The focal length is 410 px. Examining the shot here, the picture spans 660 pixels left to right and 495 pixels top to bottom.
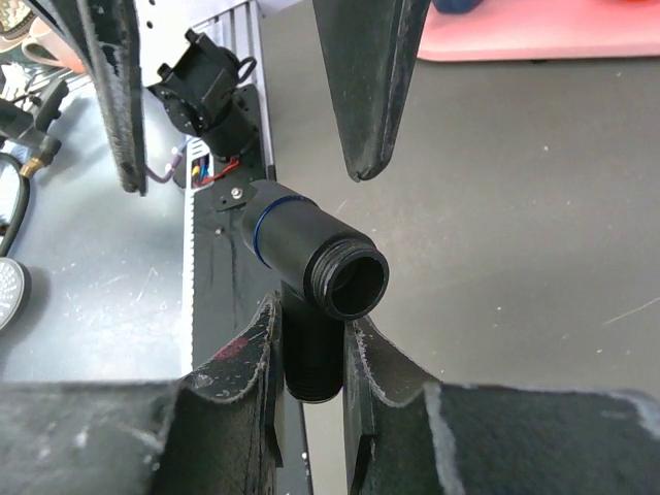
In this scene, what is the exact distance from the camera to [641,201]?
1.126ft

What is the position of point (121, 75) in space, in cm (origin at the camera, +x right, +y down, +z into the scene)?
(-3.9, -3.3, 7.5)

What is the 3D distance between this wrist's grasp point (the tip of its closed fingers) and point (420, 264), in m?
0.257

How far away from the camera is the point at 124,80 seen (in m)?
0.075

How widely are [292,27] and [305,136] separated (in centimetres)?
22.3

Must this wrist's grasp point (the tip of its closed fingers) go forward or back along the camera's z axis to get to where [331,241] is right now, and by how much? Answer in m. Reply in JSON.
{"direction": "back", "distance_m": 0.044}

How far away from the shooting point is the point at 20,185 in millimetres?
660

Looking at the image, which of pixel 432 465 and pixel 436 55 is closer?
pixel 432 465

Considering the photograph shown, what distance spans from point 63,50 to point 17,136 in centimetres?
18.9

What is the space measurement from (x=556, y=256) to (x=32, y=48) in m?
0.945

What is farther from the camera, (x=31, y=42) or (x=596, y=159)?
(x=31, y=42)

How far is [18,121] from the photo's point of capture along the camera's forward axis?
2.181ft

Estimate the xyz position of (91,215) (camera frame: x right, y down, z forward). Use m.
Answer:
(-0.351, -0.053, 0.589)

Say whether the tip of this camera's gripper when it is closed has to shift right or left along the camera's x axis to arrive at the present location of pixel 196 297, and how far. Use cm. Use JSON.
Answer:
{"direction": "left", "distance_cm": 14.9}

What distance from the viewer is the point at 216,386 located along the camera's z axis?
7.4cm

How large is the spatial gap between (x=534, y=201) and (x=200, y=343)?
0.367 m

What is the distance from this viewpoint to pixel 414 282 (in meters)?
0.385

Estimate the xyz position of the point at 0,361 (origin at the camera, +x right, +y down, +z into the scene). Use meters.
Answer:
(-0.434, 0.145, 0.526)

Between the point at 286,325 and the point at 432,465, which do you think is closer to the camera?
the point at 432,465

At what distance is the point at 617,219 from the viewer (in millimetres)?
345

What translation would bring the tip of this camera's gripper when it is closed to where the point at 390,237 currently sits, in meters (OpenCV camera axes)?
(0.065, -0.034, 0.264)

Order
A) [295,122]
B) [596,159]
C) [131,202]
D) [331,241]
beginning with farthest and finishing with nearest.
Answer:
[131,202] → [295,122] → [596,159] → [331,241]

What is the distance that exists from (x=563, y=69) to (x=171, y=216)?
0.490m

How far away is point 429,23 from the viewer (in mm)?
472

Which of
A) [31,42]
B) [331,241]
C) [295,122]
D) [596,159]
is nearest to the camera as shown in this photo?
[331,241]

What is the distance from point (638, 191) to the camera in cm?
34.7

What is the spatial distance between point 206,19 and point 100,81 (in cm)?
74.5
